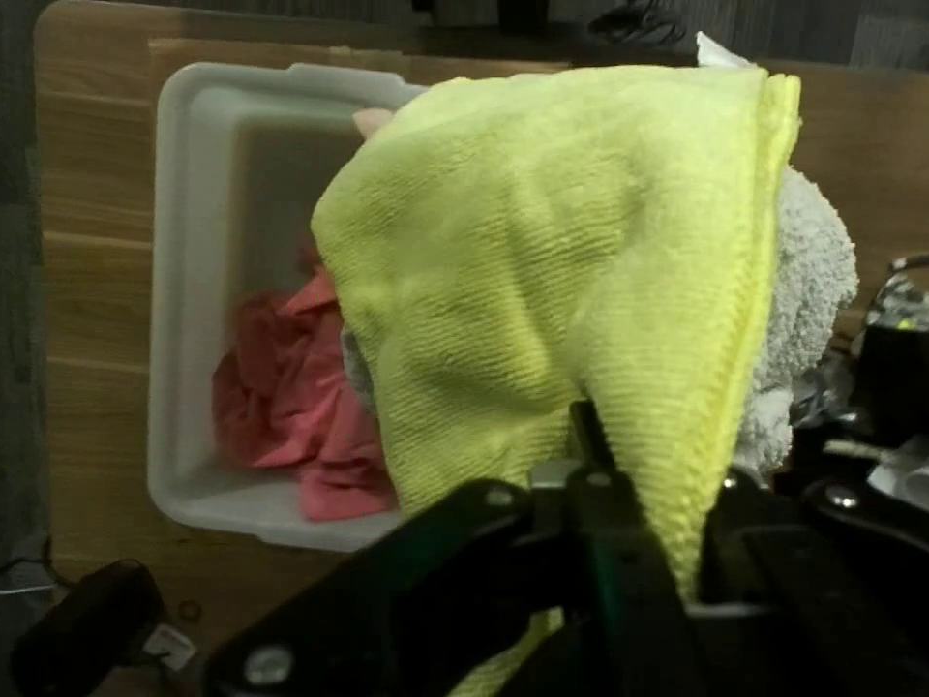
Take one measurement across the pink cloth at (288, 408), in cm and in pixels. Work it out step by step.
Actual size ~ 20.0 cm
Opposite edges: (253, 297), (324, 520)
Size in the image = sqrt((324 - 253)**2 + (520 - 297)**2) = 234 px
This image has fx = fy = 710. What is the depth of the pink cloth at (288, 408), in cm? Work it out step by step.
Distance = focal length * actual size / size in the image = 710 * 20.0 / 234 = 60.7 cm
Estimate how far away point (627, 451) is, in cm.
12.9
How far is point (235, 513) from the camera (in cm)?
58.2
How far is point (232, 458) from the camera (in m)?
0.63
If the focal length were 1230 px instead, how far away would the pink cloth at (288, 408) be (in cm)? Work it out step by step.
Distance = focal length * actual size / size in the image = 1230 * 20.0 / 234 = 105.1 cm
